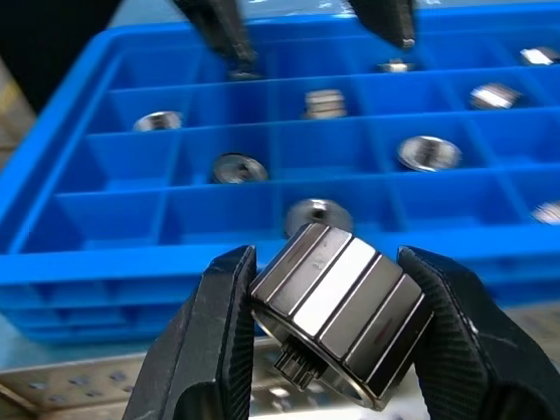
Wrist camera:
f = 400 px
**Question:** Could you estimate how much farther the surface at (154, 273) is from the camera than the metal roller seen at (333, 312)? Reply in plain English.
**Answer:** Depth difference is 0.062 m.

**Question:** What distance separates the surface at (57, 131) from the camera? Reply in plain English.
**Answer:** Close to 0.201 m.

**Question:** In this picture, how far from the camera is the surface at (425, 382)? Reply in plain English.
**Answer:** The surface at (425, 382) sits about 0.082 m away.

**Question:** How much distance separates the camera from the surface at (405, 165)? Reply in plain English.
**Answer:** About 0.219 m from the camera.

**Question:** Distance to the surface at (190, 133) exceeds distance to the surface at (507, 345) by how much? Reply in plain English.
**Answer:** The surface at (190, 133) is farther by 0.156 m.

**Question:** Has the surface at (316, 356) got more than 0.1 m of space between it and the camera? True or false?
**Answer:** false

